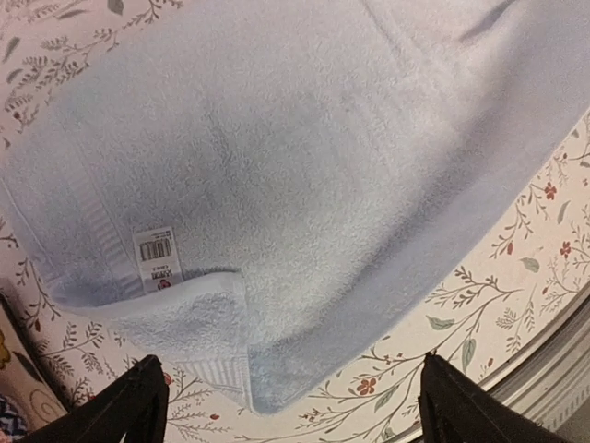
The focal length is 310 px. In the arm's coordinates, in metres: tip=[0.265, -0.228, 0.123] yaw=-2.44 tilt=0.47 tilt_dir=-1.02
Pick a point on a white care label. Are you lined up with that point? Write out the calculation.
White care label: at (157, 254)
Going straight down, the gripper lands at: (280, 294)
Offset right in the picture ≈ -0.089 m
Offset up in the picture ≈ 0.028 m
Picture right, in the arm's axes = (cos(yaw), sin(yaw)) = (cos(-2.44), sin(-2.44)) = (-0.764, -0.645)
Picture up, in the arm's axes = (-sin(yaw), cos(yaw)) = (0.645, -0.764)
Move = offset right * picture right + offset up * picture up = -0.089 * (-0.764, -0.645) + 0.028 * (0.645, -0.764) = (0.086, 0.036) m
Goal = tip + move = (0.265, -0.228) + (0.086, 0.036) = (0.351, -0.192) m
Distance to move = sqrt(0.086^2 + 0.036^2) = 0.093 m
Lined up (within 0.02 m)? 0.093 >= 0.02, so no
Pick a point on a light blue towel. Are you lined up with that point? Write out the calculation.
Light blue towel: at (326, 149)
Going straight down, the gripper lands at: (280, 294)
Offset right in the picture ≈ 0.031 m
Offset up in the picture ≈ 0.101 m
Picture right, in the arm's axes = (cos(yaw), sin(yaw)) = (cos(-2.44), sin(-2.44)) = (-0.764, -0.645)
Picture up, in the arm's axes = (-sin(yaw), cos(yaw)) = (0.645, -0.764)
Move = offset right * picture right + offset up * picture up = 0.031 * (-0.764, -0.645) + 0.101 * (0.645, -0.764) = (0.041, -0.097) m
Goal = tip + move = (0.265, -0.228) + (0.041, -0.097) = (0.306, -0.325) m
Distance to move = sqrt(0.041^2 + (-0.097)^2) = 0.105 m
Lined up (within 0.02 m)? 0.105 >= 0.02, so no
